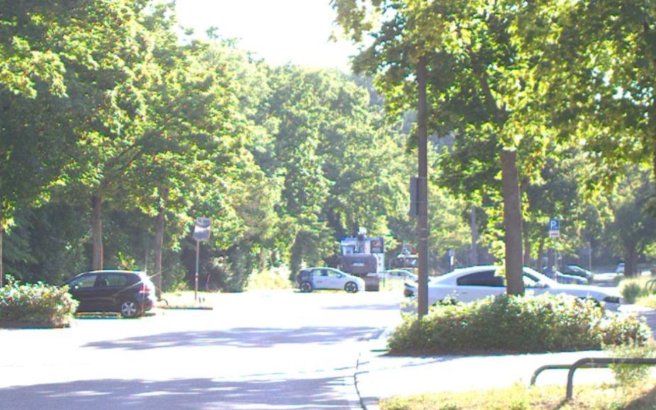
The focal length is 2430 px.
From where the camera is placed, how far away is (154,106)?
66.2m

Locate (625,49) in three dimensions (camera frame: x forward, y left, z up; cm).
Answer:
(2567, -310, 162)

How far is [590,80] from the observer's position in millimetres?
24508

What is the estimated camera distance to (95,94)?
199ft

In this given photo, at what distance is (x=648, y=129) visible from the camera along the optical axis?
26180 millimetres

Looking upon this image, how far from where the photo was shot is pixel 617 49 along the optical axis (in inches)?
1013

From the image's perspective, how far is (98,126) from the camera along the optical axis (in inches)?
2679

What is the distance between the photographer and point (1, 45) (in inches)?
2005

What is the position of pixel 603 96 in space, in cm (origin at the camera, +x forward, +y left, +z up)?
(2403, -269, 105)

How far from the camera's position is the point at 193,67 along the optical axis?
79.9 metres

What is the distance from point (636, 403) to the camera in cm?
2306

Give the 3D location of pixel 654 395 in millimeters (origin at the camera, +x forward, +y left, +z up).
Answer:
(23289, -3108, -1807)
